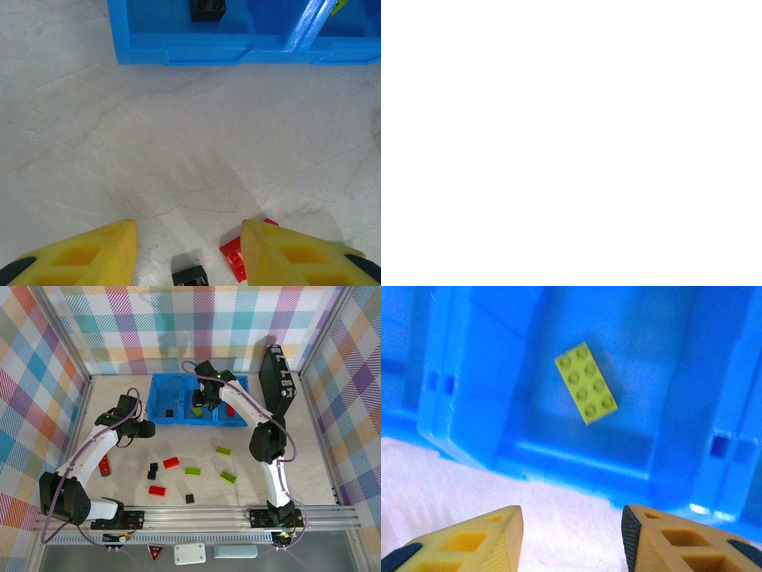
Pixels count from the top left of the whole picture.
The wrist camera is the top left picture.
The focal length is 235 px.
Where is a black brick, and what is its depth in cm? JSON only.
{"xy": [190, 277], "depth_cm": 22.0}
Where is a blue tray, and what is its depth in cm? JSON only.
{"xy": [196, 55], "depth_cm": 20.4}
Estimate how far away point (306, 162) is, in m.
0.265
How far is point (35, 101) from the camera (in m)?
0.213
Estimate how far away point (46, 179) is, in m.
0.213
